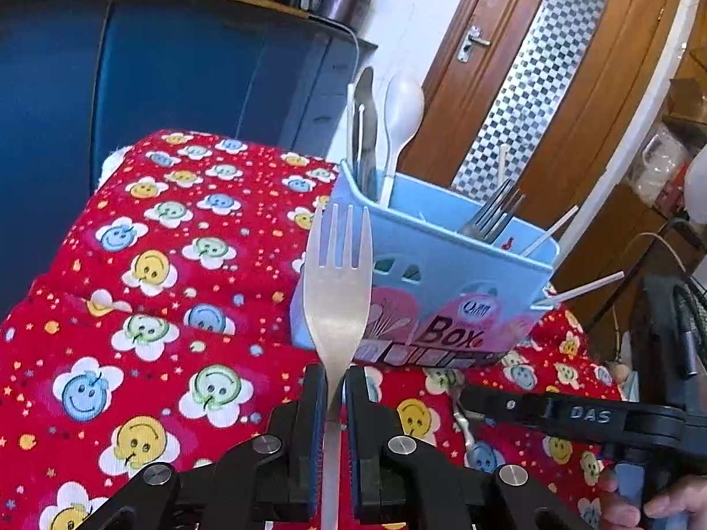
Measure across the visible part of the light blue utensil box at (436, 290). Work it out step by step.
Real size: about 12.6 cm
Opposite edges: (427, 366), (449, 191)
Size in the image = sqrt((449 - 427)^2 + (366 - 191)^2) = 176 px
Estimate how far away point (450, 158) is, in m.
1.453
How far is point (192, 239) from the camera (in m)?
0.263
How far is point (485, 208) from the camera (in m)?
0.190
